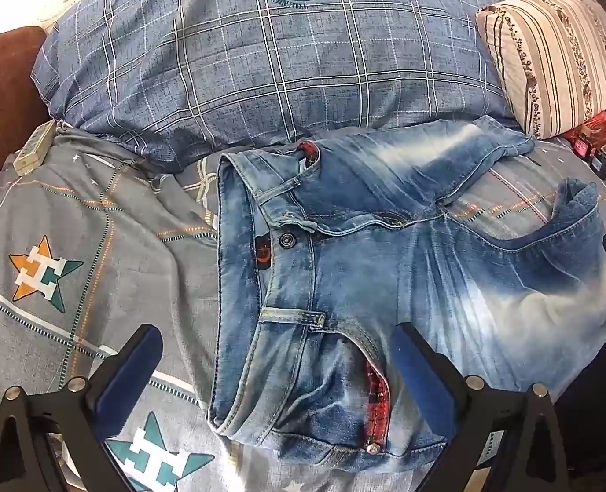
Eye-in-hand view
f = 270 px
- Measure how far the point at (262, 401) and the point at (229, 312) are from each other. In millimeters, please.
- The distance is about 83 mm.
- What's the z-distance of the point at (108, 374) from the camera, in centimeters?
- It's roughly 6.3 cm from the lens.
